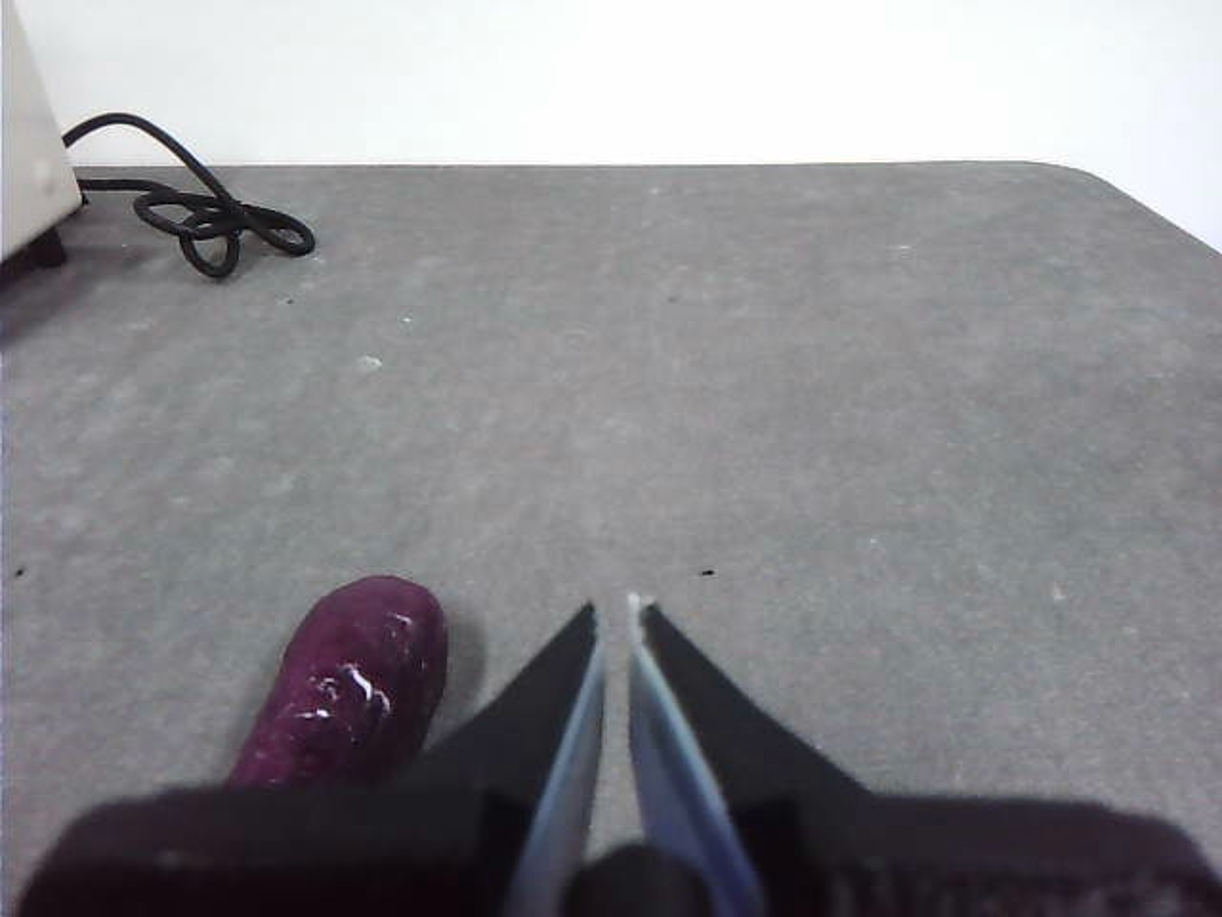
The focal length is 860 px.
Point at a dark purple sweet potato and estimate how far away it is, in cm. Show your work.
Location: (346, 715)
Endpoints: (280, 665), (425, 729)
Size in the image = √((425 - 280)² + (729 - 665)²) = 158 px
Actual size ≈ 4.2 cm
Distance = focal length · actual size / size in the image = 860 · 4.2 / 158 = 22.9 cm
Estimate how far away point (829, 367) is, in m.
0.448
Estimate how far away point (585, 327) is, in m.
0.487
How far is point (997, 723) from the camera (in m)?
0.262
